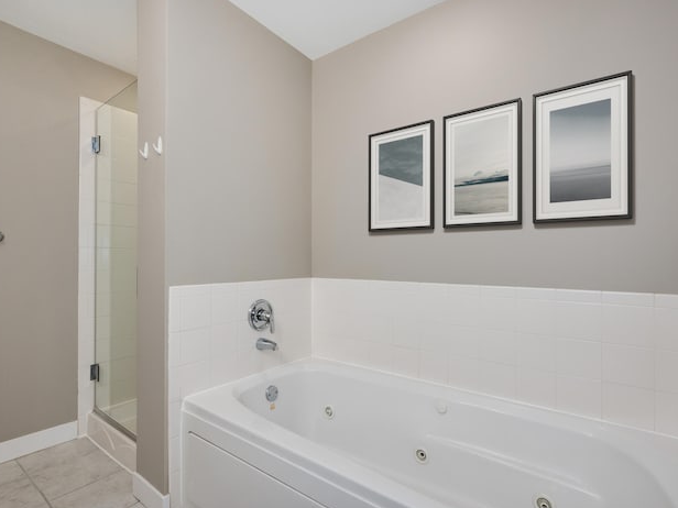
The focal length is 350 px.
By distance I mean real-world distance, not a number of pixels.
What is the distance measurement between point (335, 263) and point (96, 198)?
66.0 inches

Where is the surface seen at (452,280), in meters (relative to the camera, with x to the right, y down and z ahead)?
(0.59, 0.14, 1.79)

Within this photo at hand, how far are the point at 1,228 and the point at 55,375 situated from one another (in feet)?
3.10

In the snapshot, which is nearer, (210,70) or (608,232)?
(608,232)

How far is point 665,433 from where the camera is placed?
131 centimetres

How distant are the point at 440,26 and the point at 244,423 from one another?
6.93 ft

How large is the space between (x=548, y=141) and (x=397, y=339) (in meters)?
1.22

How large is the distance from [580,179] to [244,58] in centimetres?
177

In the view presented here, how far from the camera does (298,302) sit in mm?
2249

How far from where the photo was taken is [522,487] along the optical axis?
1390mm

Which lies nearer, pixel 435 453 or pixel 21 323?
pixel 435 453

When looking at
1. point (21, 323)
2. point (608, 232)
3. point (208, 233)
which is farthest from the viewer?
point (21, 323)

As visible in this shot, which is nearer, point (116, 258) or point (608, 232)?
point (608, 232)

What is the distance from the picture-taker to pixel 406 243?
6.42 ft

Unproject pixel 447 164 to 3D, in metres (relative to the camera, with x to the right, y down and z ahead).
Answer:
(0.56, -0.47, 1.81)

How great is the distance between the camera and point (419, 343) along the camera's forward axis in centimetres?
188

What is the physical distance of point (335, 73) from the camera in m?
2.27

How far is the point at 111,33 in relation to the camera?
2.12m

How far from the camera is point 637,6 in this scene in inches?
53.4

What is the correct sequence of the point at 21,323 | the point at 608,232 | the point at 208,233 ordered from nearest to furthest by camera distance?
the point at 608,232, the point at 208,233, the point at 21,323

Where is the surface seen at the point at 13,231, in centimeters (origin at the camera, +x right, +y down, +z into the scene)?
(-189, -13, 201)

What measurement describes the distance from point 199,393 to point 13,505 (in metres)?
0.99

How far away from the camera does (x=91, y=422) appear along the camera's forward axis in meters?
2.24
